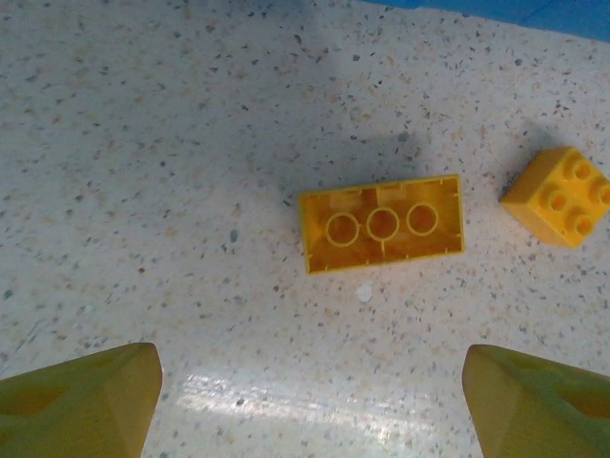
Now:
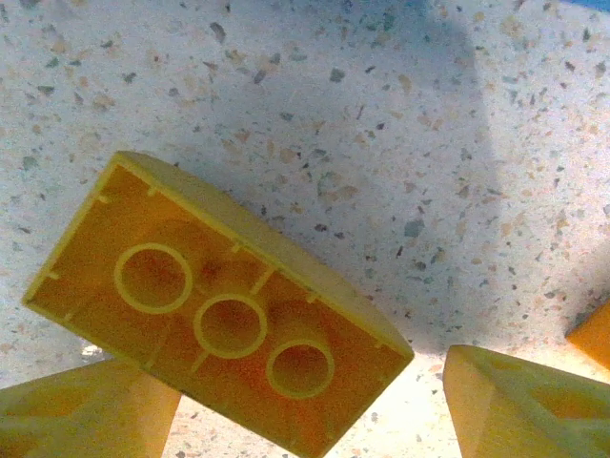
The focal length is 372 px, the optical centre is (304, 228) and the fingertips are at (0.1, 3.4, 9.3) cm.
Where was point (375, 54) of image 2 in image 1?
[374, 47]
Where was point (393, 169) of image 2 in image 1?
[388, 104]
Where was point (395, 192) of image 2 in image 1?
[390, 117]
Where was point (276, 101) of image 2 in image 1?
[328, 71]
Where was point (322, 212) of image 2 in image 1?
[354, 128]
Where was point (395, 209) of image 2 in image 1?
[391, 126]
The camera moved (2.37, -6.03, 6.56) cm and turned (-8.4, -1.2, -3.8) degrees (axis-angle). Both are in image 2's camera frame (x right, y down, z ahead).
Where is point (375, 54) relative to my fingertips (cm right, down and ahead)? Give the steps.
Same point in image 1: (374, 47)
Lens distortion: small
Without the rotation = (374, 47) rotated by (8.4, 1.2, 3.8) degrees = (404, -21)
Shift in y = -21 - 54 = -75 px
Pixels from centre = -21 - 228 = -249 px
Depth = (focal length * move down - pixels from centre * move ahead) / shift = (372 * (-6.03) - (-249) * 6.56) / (-75) = (-2243.16 - (-1633.44)) / (-75) = -609.72 / (-75) = 8.1 cm
Right of the camera = (x - centre x) * depth / focal length = (375 - 304) * 8.1 / 372 = 1.5 cm
Down from the camera = (y - centre y) * depth / focal length = (54 - 228) * 8.1 / 372 = -3.8 cm
Offset = (right, down, depth) - fingertips = (1.5, -3.8, 8.1) - (0.1, 3.4, 9.3) = (1.4, -7.2, -1.2) cm
Would the fingertips close on that exact spot? no
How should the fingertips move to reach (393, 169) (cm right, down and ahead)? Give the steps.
Same point in image 1: (388, 104)
Lens distortion: small
Without the rotation = (388, 104) rotated by (8.4, 1.2, 3.8) degrees = (412, 46)
Shift in y = 46 - 169 = -123 px
Pixels from centre = 46 - 228 = -182 px
Depth = (focal length * move down - pixels from centre * move ahead) / shift = (372 * (-6.03) - (-182) * 6.56) / (-123) = (-2243.16 - (-1193.92)) / (-123) = -1049.24 / (-123) = 8.5 cm
Right of the camera = (x - centre x) * depth / focal length = (393 - 304) * 8.5 / 372 = 2.0 cm
Down from the camera = (y - centre y) * depth / focal length = (169 - 228) * 8.5 / 372 = -1.3 cm
Offset = (right, down, depth) - fingertips = (2.0, -1.3, 8.5) - (0.1, 3.4, 9.3) = (1.9, -4.7, -0.8) cm
Would the fingertips close on that exact spot? no
